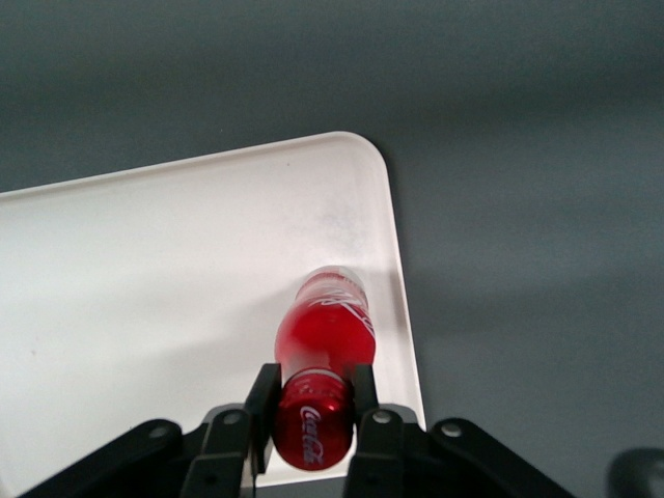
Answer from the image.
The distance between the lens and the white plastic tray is 0.31 metres.
